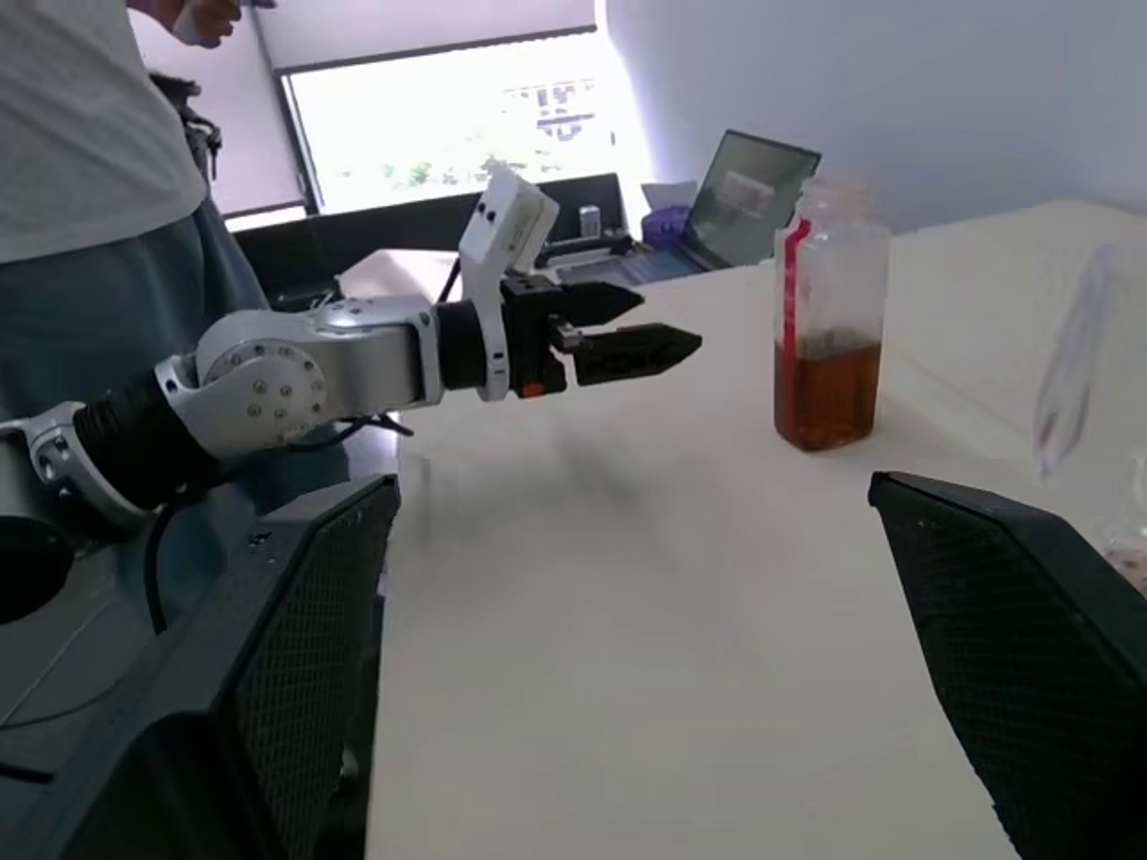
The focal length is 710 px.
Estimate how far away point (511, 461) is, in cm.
45.6
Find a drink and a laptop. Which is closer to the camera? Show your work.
Drink: at (827, 389), depth ≈ 41.3 cm
Laptop: at (750, 192), depth ≈ 112.0 cm
Depths: 41.3 < 112.0
Answer: drink
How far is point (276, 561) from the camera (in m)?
0.07
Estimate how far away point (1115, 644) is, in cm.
6.0
